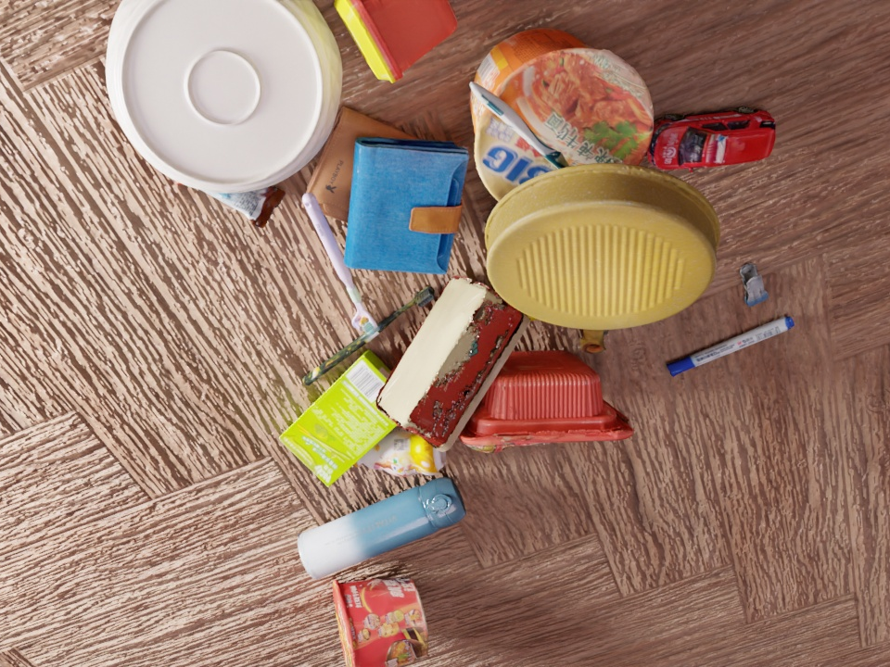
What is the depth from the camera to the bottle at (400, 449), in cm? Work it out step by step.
Edges: (374, 446), (443, 467)
Actual size across the line of sight ~ 8.5 cm
Apparent size = sqrt((443 - 374)**2 + (467 - 446)**2) = 72 px
Focal length ~ 850 px
Distance = focal length * actual size / apparent size = 850 * 8.5 / 72 = 100.3 cm
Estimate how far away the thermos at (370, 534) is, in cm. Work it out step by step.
Edges: (299, 558), (460, 495)
Actual size across the line of sight ~ 22.1 cm
Apparent size = sqrt((460 - 299)**2 + (558 - 495)**2) = 173 px
Distance = focal length * actual size / apparent size = 850 * 22.1 / 173 = 108.6 cm
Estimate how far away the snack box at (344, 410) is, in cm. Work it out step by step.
Edges: (298, 459), (389, 370)
Actual size across the line of sight ~ 14.5 cm
Apparent size = sqrt((389 - 298)**2 + (459 - 370)**2) = 127 px
Distance = focal length * actual size / apparent size = 850 * 14.5 / 127 = 97.0 cm
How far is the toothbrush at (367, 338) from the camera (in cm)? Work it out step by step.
Edges: (302, 380), (434, 290)
Actual size across the line of sight ~ 17.6 cm
Apparent size = sqrt((434 - 302)**2 + (380 - 290)**2) = 160 px
Distance = focal length * actual size / apparent size = 850 * 17.6 / 160 = 93.5 cm
